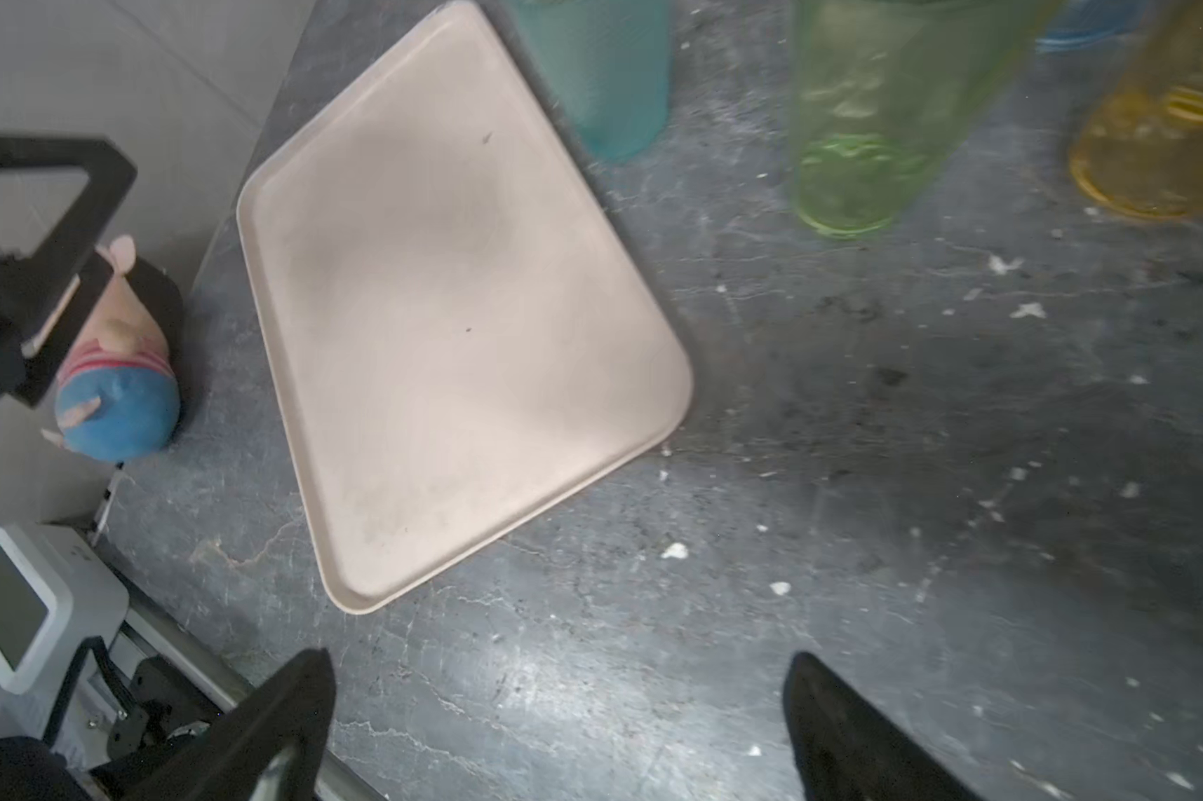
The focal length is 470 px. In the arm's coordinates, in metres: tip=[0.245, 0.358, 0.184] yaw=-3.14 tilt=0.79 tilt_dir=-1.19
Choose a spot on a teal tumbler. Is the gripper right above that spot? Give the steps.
Teal tumbler: pixel (593, 29)
Where the gripper would land: (674, 591)
Offset right in the picture: about -0.011 m
Offset up in the picture: about 0.232 m
Picture right, in the arm's axes = (cos(yaw), sin(yaw)) = (cos(-3.14), sin(-3.14)) = (-1.000, -0.002)
Picture up, in the arm's axes = (-sin(yaw), cos(yaw)) = (0.002, -1.000)
Move = offset right * picture right + offset up * picture up = -0.011 * (-1.000, -0.002) + 0.232 * (0.002, -1.000) = (0.011, -0.232) m
Goal = tip + move = (0.245, 0.358) + (0.011, -0.232) = (0.256, 0.126) m
Distance to move = sqrt(0.011^2 + (-0.232)^2) = 0.232 m
Lined up (within 0.02 m)? 0.232 >= 0.02, so no
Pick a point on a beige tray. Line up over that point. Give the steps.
Beige tray: pixel (481, 365)
Where the gripper would land: (674, 591)
Offset right in the picture: about -0.122 m
Offset up in the picture: about 0.130 m
Picture right, in the arm's axes = (cos(yaw), sin(yaw)) = (cos(-3.14), sin(-3.14)) = (-1.000, -0.002)
Picture up, in the arm's axes = (-sin(yaw), cos(yaw)) = (0.002, -1.000)
Move = offset right * picture right + offset up * picture up = -0.122 * (-1.000, -0.002) + 0.130 * (0.002, -1.000) = (0.122, -0.130) m
Goal = tip + move = (0.245, 0.358) + (0.122, -0.130) = (0.367, 0.228) m
Distance to move = sqrt(0.122^2 + (-0.130)^2) = 0.178 m
Lined up before the move (within 0.02 m)? 0.178 >= 0.02, so no
